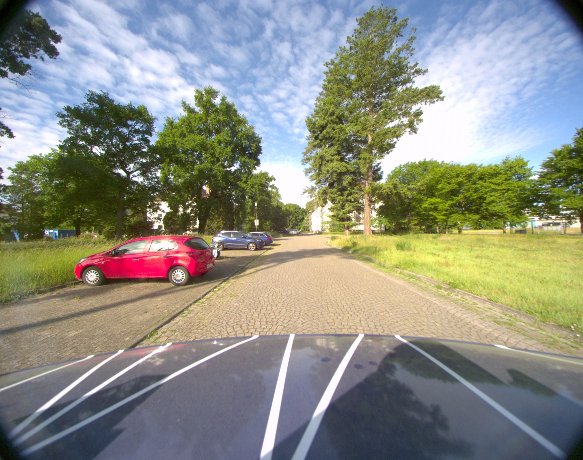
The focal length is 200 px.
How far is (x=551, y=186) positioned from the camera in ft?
67.0

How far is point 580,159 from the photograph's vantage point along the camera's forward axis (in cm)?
1930

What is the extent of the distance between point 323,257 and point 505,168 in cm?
3103

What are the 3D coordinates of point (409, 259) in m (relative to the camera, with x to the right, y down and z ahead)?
(5.23, 1.23, 9.16)

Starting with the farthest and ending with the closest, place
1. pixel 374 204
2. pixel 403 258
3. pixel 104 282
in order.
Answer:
1. pixel 374 204
2. pixel 403 258
3. pixel 104 282

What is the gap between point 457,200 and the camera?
28647 mm

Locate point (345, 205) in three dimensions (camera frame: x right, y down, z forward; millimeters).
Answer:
(7262, -3625, 28072)

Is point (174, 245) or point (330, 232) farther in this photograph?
point (330, 232)

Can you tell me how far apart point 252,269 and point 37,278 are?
6496mm

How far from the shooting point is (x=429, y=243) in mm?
15960

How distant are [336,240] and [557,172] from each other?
2317 centimetres

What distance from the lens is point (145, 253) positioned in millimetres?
6043

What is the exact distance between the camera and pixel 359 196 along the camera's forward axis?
27.3 meters

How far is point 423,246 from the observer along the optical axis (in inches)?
548

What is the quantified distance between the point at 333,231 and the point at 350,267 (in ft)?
159

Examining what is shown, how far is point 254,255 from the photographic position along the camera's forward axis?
13710 millimetres

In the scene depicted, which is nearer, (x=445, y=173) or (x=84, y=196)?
(x=84, y=196)

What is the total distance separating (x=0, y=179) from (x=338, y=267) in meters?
58.6

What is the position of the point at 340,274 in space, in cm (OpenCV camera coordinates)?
(176, 153, 745)

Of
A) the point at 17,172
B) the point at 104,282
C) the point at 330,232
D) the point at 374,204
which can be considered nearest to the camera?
the point at 104,282

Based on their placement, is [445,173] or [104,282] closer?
[104,282]

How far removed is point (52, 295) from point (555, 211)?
3511 cm

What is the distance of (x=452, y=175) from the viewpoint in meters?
29.9
